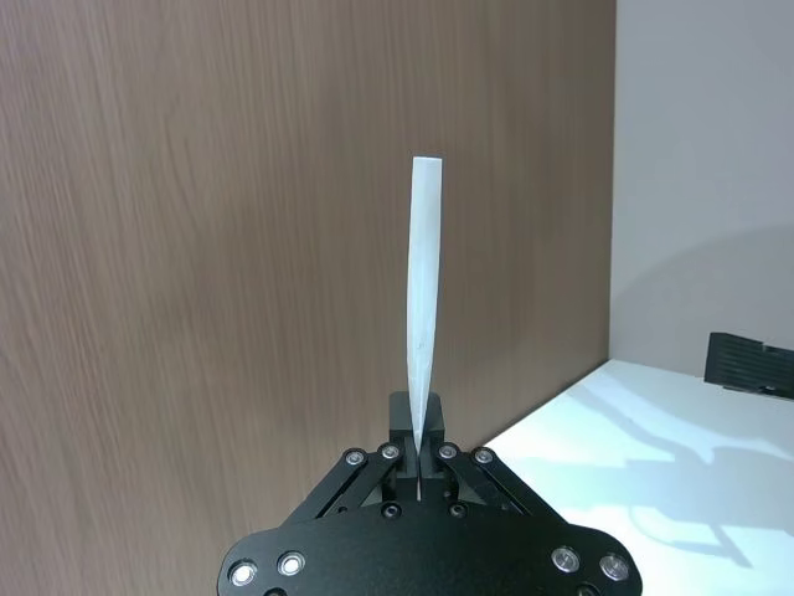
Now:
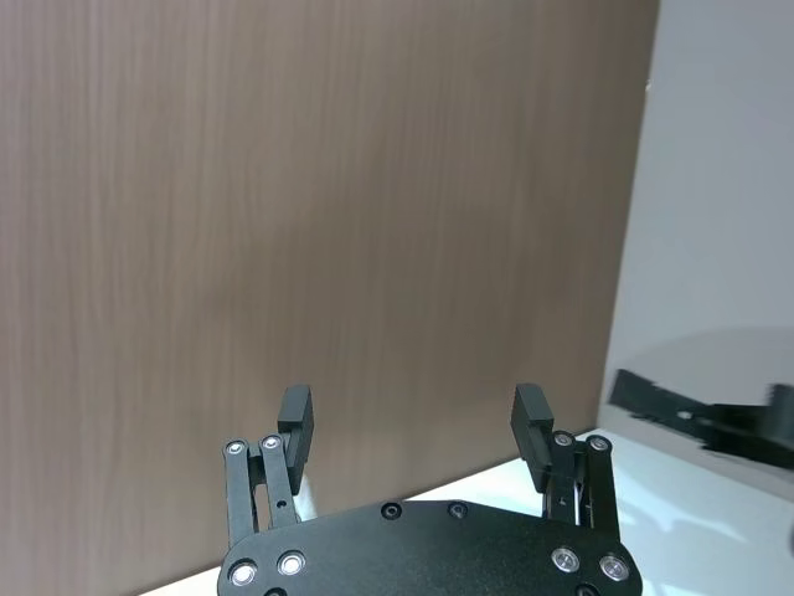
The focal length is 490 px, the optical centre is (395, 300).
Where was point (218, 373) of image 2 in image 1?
[188, 395]
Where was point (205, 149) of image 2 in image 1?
[106, 123]
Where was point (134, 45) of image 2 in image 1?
out of view
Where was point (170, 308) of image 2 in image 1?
[108, 332]
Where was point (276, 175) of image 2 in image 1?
[208, 143]
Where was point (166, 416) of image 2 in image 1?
[135, 459]
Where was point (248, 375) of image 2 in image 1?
[225, 390]
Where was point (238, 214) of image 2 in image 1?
[170, 199]
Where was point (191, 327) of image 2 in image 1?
[141, 349]
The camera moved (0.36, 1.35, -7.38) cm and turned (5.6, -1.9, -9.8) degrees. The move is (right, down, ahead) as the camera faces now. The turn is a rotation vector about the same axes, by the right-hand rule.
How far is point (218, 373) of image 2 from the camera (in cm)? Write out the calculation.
Match in image 1: (188, 395)
Lens distortion: small
Without the rotation = (188, 395) rotated by (-5.6, 1.9, 9.8) degrees = (186, 408)
Parallax in y = 408 − 373 = 35 px
Pixels from centre = 408 − 300 = 108 px
Depth = (focal length × move down − pixels from centre × move ahead) / parallax = (490 × 1.35 − 108 × (-7.38)) / 35 = (661.5 − (-797.04)) / 35 = 1458.54 / 35 = 41.7 cm
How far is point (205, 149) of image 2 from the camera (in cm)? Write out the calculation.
Match in image 1: (106, 123)
Lens distortion: small
Without the rotation = (106, 123) rotated by (-5.6, 1.9, 9.8) degrees = (165, 135)
Parallax in x = 165 − 205 = -40 px
Pixels from centre = 165 − 395 = -230 px
Depth = (focal length × move right − pixels from centre × move ahead) / parallax = (490 × 0.36 − (-230) × (-7.38)) / (-40) = (176.4 − 1697.4) / (-40) = -1521 / (-40) = 38.0 cm
